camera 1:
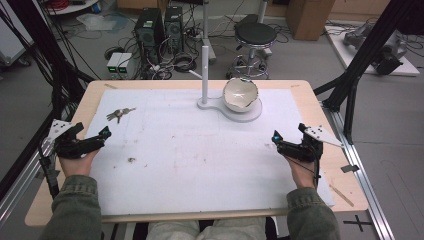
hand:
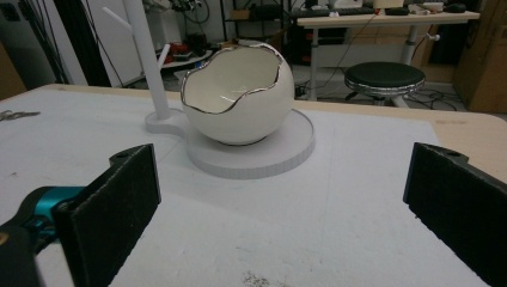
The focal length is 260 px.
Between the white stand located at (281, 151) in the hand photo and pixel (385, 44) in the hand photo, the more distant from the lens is pixel (385, 44) in the hand photo.
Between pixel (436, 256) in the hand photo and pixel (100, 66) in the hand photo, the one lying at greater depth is pixel (100, 66) in the hand photo.
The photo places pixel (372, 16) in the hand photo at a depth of 124 centimetres.
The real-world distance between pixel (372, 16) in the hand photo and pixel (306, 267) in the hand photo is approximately 136 centimetres.
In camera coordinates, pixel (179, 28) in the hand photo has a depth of 308 centimetres.
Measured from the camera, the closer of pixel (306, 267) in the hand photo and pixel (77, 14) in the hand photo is pixel (306, 267) in the hand photo.
